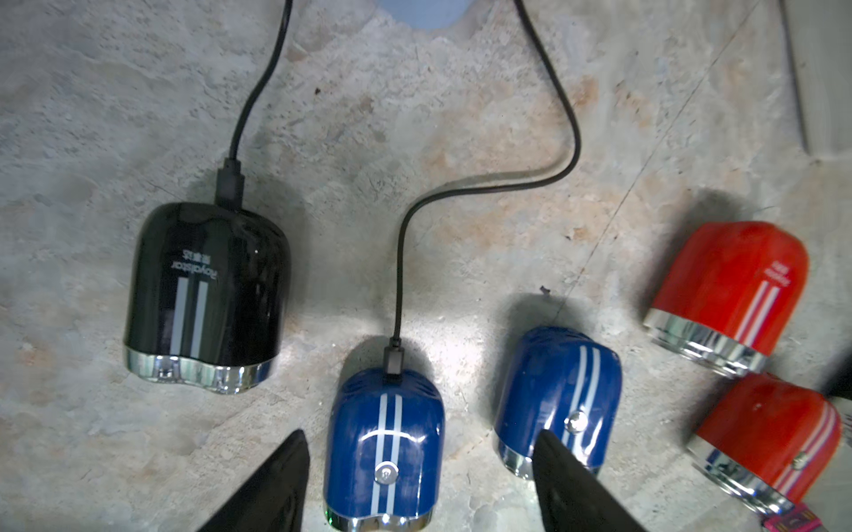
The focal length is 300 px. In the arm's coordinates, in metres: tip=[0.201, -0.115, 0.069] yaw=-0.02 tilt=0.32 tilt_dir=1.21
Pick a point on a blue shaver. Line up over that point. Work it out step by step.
Blue shaver: pixel (385, 428)
Going straight down, the gripper lands at: (407, 353)
Error right in the image ≈ -0.012 m
Error up in the image ≈ -0.018 m
Image right, in the arm's axes = (cos(yaw), sin(yaw)) = (cos(-0.02), sin(-0.02)) = (1.000, -0.020)
Image up, in the arm's axes = (-sin(yaw), cos(yaw)) = (0.020, 1.000)
Move = error right · image right + error up · image up = -0.012 · (1.000, -0.020) + (-0.018) · (0.020, 1.000) = (-0.012, -0.018) m
Goal = tip + move = (0.201, -0.115) + (-0.012, -0.018) = (0.189, -0.133) m
Length of the move = √((-0.012)² + (-0.018)²) = 0.022 m
Lined up before the move (within 0.02 m)? 0.022 ≥ 0.02, so no
